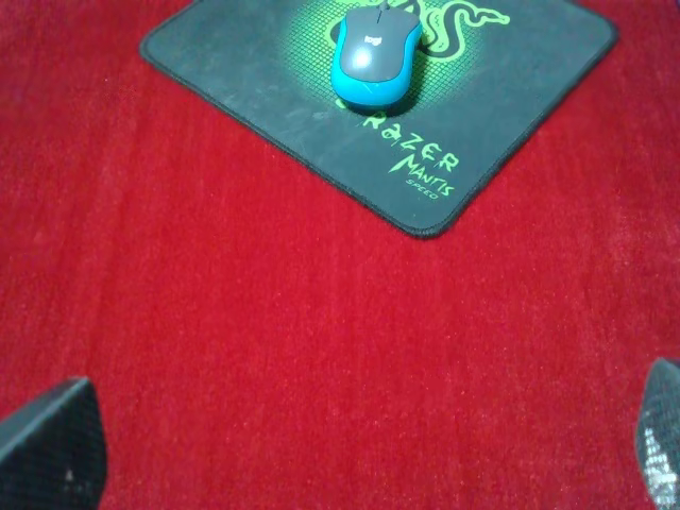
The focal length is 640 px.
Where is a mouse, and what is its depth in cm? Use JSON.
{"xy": [374, 58], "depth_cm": 42.5}
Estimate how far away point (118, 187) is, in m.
0.420
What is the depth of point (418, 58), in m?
0.469
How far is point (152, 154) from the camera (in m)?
0.433
